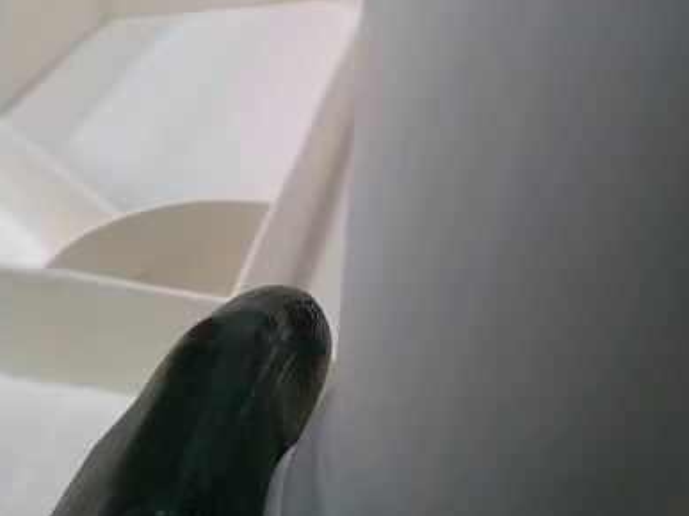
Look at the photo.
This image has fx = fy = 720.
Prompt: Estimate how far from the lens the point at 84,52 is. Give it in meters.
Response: I'd say 0.250 m.

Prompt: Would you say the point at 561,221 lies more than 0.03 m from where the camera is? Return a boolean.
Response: true

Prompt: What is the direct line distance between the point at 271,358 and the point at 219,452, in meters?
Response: 0.014 m

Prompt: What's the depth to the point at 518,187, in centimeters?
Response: Roughly 4.5 cm from the viewpoint.

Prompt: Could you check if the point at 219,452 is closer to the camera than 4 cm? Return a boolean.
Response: false

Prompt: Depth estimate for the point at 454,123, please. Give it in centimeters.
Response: Roughly 4.5 cm from the viewpoint.

